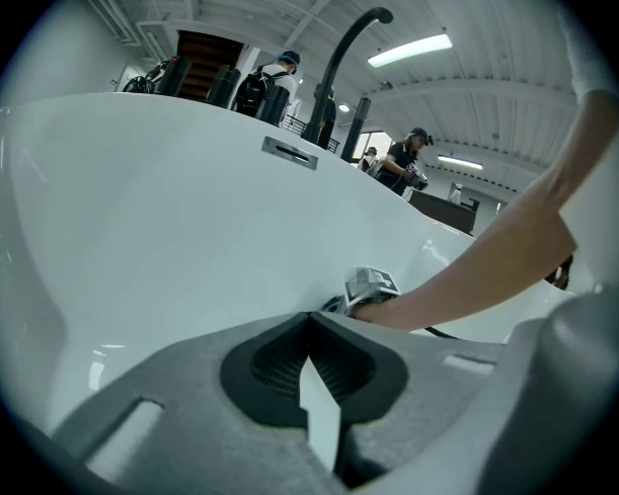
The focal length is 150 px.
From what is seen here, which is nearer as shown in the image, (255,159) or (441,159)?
(255,159)

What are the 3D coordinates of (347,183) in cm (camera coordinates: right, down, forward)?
(8.4, -13.9, 31.1)

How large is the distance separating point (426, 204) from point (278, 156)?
1.077 meters

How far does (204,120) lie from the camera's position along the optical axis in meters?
0.152

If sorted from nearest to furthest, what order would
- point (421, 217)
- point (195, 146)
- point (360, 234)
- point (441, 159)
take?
1. point (195, 146)
2. point (360, 234)
3. point (421, 217)
4. point (441, 159)

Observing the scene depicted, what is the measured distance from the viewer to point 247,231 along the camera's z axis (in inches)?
9.71

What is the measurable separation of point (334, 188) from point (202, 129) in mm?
256

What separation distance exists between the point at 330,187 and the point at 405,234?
38.1 centimetres

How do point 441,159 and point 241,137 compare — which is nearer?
point 241,137

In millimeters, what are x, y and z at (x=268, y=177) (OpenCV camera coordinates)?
(-67, -114, 231)

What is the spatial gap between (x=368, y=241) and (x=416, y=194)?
2.820 feet

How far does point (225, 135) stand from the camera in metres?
0.176

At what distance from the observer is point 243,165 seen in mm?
206

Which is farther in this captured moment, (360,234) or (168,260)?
(360,234)

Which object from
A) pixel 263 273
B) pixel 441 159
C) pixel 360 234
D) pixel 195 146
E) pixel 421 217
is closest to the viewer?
pixel 195 146

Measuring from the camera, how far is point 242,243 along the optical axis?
0.249 m

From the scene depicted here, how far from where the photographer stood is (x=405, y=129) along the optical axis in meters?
2.948

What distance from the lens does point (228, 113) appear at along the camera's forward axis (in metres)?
0.164

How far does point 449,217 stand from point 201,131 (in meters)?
1.214

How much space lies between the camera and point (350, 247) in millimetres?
378

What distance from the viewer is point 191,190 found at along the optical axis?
183mm

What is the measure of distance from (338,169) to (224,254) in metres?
0.271

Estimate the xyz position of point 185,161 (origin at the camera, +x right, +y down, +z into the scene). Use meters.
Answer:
(-0.176, -0.120, 0.163)
